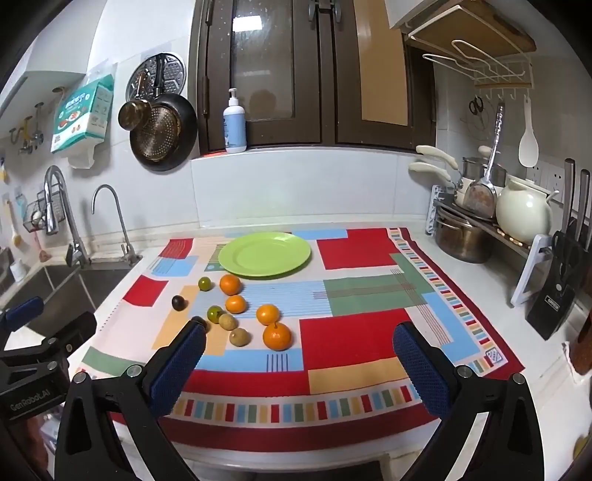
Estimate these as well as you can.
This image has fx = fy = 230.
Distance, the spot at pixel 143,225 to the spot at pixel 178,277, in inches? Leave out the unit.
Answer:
11.9
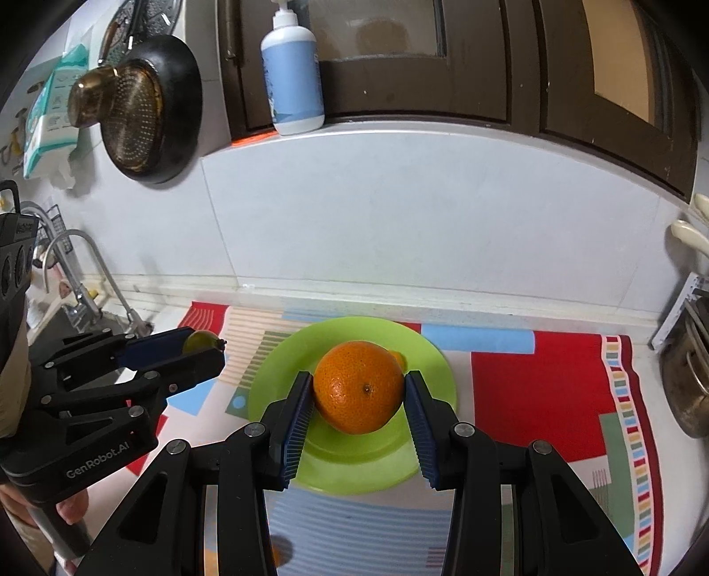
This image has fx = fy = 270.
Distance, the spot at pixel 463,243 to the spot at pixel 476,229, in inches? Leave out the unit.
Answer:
0.9
